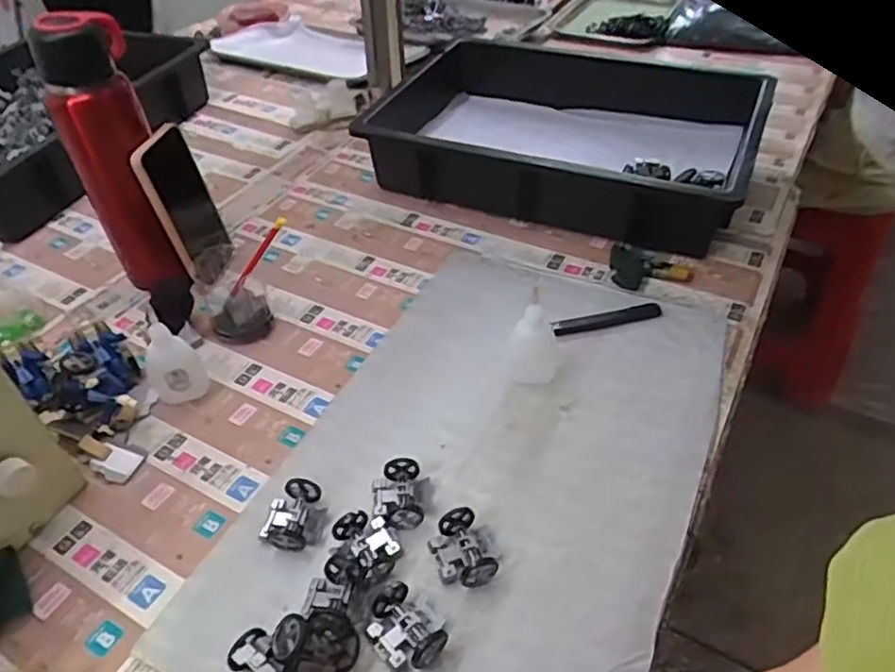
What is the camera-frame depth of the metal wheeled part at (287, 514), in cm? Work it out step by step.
Opposite edges: (309, 479), (282, 549)
Actual span across the line of sight ≈ 5.6 cm
Apparent span = √((309 - 282)² + (549 - 479)²) = 75 px
Focal length ≈ 640 px
Depth = focal length × actual span / apparent span = 640 × 5.6 / 75 = 47.8 cm
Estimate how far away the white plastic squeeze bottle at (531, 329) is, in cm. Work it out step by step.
Opposite edges: (535, 287), (543, 384)
Actual span across the line of sight ≈ 8.7 cm
Apparent span = √((543 - 535)² + (384 - 287)²) = 97 px
Depth = focal length × actual span / apparent span = 640 × 8.7 / 97 = 57.4 cm
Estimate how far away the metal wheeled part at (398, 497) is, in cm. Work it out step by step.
Opposite edges: (398, 457), (398, 530)
Actual span across the line of sight ≈ 5.6 cm
Apparent span = 530 - 457 = 73 px
Depth = focal length × actual span / apparent span = 640 × 5.6 / 73 = 49.1 cm
